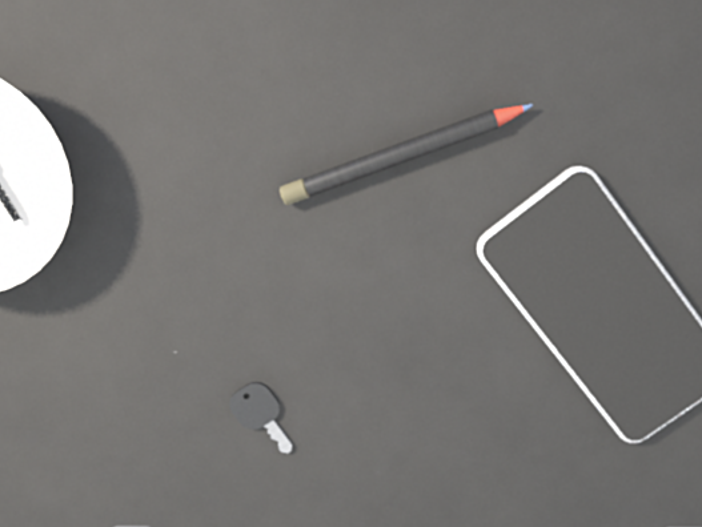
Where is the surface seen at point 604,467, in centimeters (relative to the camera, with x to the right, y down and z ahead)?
(15.6, 12.6, 45.1)

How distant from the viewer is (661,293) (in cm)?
41.7

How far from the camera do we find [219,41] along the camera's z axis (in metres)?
0.400

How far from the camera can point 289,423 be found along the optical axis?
17.67 inches

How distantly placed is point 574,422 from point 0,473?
35.2cm

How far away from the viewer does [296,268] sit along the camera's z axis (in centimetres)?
42.7

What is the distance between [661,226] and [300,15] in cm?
23.0

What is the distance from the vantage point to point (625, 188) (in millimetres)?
412

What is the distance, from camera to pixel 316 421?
44.8 centimetres

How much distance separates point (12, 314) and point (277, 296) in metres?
0.154

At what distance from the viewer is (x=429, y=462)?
17.82 inches

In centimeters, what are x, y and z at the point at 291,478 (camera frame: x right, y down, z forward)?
(-3.7, 13.3, 45.7)

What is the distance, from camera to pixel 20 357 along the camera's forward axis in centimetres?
44.3

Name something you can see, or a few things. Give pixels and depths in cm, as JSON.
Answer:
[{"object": "key", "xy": [259, 411], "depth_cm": 44.4}, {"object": "phone", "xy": [605, 305], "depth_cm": 41.9}, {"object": "pen", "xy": [398, 153], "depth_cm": 40.0}]
